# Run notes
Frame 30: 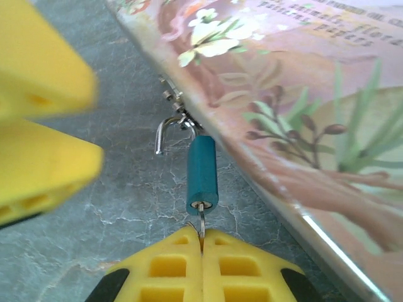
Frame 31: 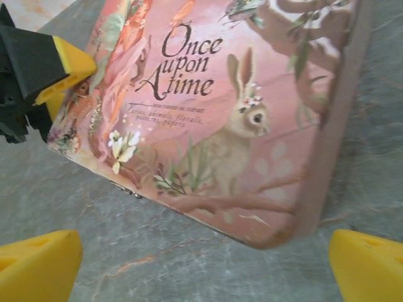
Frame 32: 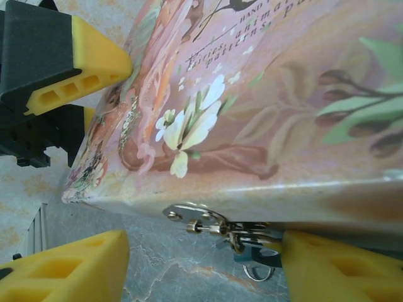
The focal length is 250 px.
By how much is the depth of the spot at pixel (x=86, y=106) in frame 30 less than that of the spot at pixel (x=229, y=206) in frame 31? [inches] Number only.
1.8
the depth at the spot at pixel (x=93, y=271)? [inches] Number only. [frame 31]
11.0
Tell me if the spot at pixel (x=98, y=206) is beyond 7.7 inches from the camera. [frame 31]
yes
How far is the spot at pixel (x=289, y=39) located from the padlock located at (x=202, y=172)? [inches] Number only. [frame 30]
2.2
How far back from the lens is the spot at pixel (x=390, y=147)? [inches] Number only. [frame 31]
6.3
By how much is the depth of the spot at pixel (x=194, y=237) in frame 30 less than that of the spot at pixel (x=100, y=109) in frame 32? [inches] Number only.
3.2
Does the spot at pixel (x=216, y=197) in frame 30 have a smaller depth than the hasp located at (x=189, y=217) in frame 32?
no
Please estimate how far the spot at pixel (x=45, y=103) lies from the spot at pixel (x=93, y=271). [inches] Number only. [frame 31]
8.1
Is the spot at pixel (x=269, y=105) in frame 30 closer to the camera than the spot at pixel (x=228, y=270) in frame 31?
yes
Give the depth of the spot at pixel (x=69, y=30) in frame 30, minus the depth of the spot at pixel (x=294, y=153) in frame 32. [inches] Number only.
13.6
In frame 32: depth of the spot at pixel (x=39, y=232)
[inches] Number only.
20.2
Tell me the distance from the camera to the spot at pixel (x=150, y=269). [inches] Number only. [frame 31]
9.3
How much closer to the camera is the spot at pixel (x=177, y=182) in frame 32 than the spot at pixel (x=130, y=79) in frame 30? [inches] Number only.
7.6
